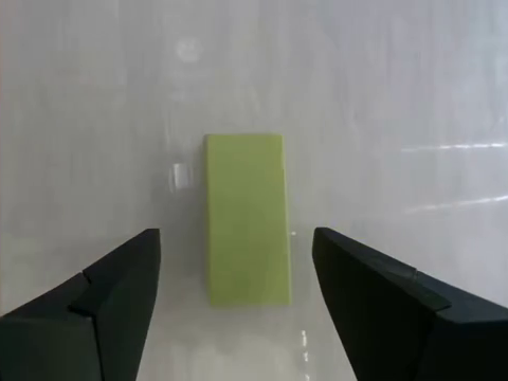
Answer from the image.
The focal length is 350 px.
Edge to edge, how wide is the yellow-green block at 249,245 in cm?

2.9 centimetres

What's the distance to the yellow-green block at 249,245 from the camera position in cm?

12.5 centimetres

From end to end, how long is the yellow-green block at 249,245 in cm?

6.1 centimetres

